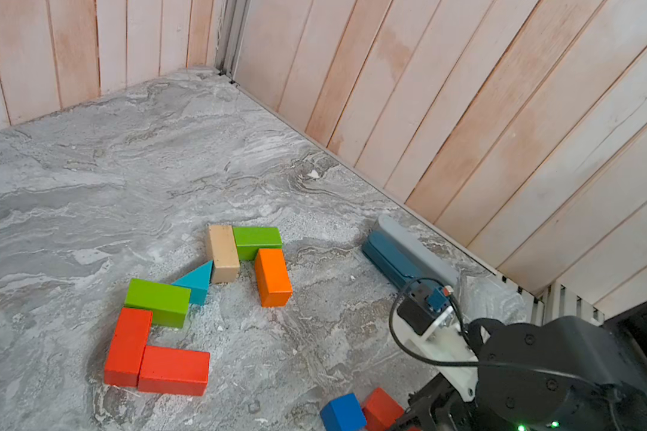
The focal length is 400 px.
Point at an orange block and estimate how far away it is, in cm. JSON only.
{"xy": [273, 281], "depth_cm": 46.4}
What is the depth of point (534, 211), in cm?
66.8
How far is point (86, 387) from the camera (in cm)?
35.9
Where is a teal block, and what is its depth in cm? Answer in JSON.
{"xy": [197, 279], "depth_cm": 43.2}
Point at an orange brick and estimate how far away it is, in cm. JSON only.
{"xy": [173, 369], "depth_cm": 36.5}
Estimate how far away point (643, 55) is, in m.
0.51
